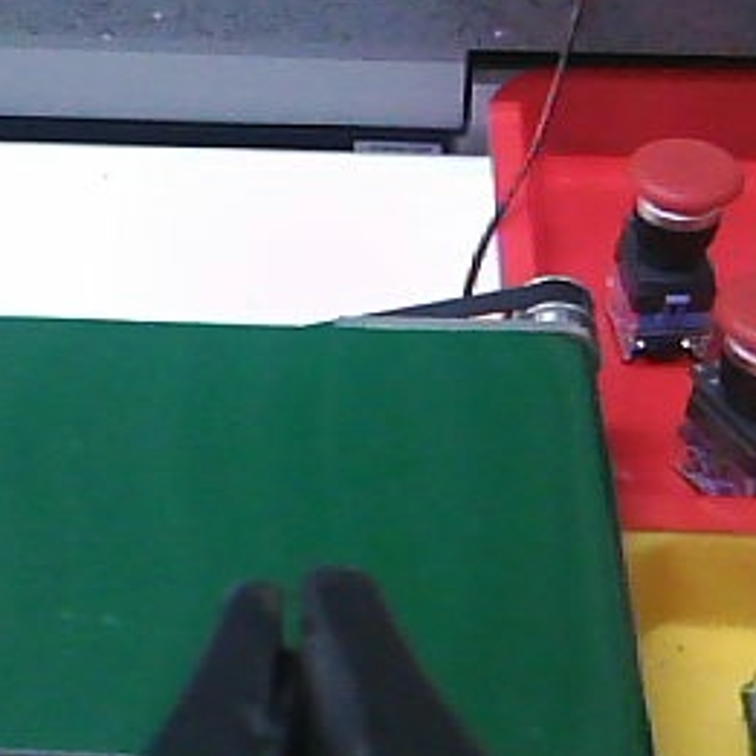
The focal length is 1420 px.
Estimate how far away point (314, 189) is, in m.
0.600
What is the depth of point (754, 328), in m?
0.412
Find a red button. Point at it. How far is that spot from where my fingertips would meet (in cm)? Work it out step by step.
Where the fingertips would meet: pixel (320, 691), depth ≈ 11.7 cm
Red button: pixel (682, 175), depth ≈ 47.1 cm
Forward = object depth - fingertip depth = 47.1 - 11.7 = 35.4 cm
Right of the fingertips ≈ 12.8 cm
Down from the fingertips ≈ -7.3 cm
Straight-line distance = √(forward² + right² + down²) = √(35.4² + 12.8² + (-7.3)²) = 38.3 cm
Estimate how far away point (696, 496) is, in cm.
42.3
